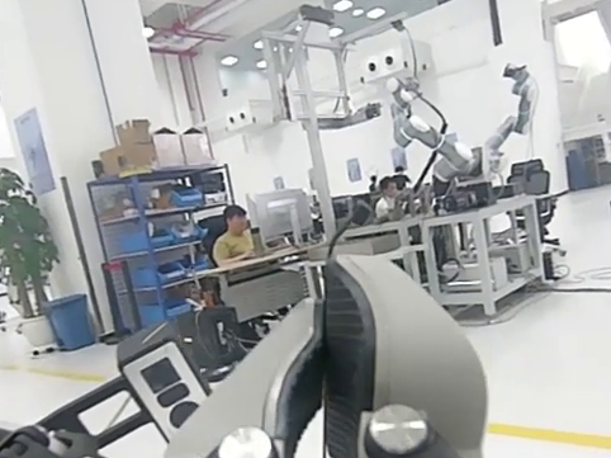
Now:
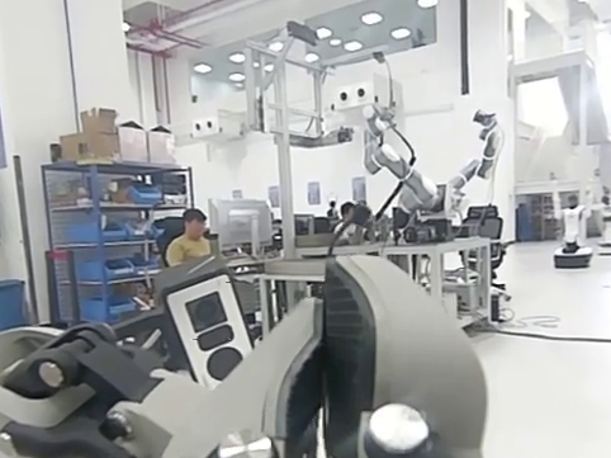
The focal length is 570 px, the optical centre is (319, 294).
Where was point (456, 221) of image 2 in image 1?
[498, 181]
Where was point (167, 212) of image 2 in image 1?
[209, 211]
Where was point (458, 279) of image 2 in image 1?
[507, 241]
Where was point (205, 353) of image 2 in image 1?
[164, 416]
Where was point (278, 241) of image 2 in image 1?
[319, 226]
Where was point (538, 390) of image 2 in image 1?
[598, 346]
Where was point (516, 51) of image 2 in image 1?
out of view
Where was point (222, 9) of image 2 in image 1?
out of view
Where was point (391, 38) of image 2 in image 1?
out of view
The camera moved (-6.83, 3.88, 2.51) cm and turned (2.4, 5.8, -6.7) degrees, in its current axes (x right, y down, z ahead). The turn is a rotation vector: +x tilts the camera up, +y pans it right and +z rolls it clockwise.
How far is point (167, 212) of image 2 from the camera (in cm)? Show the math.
Match in image 1: (209, 211)
Lens distortion: small
Without the rotation = (209, 211) rotated by (-2.4, -5.8, 6.7) degrees = (158, 218)
Disparity in x = 158 − 167 = -9 px, too small to triangulate
Depth ≈ 521.7 cm
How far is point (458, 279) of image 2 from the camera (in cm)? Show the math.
Match in image 1: (507, 241)
Lens distortion: small
Without the rotation = (507, 241) rotated by (-2.4, -5.8, 6.7) degrees = (448, 284)
Disparity in x = 448 − 458 = -10 px
Pixels from centre = 448 − 319 = 129 px
Depth = (focal length × move right − pixels from centre × move ahead) / disparity = (570 × (-6.83) − 129 × 2.51) / (-10) = (-3893.1 − 323.79) / (-10) = -4216.89 / (-10) = 421.7 cm
